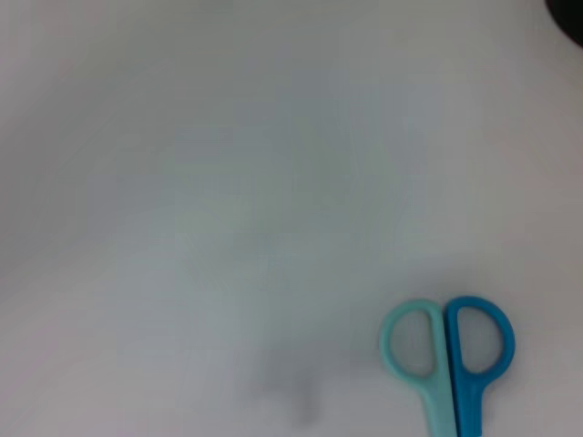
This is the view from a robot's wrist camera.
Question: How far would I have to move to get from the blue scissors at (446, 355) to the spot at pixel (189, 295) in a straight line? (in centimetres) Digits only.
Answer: 10.7

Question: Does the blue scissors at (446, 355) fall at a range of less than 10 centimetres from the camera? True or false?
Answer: false

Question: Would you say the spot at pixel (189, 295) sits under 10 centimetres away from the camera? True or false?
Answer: false

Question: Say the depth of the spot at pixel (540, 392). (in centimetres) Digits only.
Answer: 22.0

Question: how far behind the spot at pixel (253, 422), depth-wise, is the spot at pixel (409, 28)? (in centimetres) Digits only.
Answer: 3.5

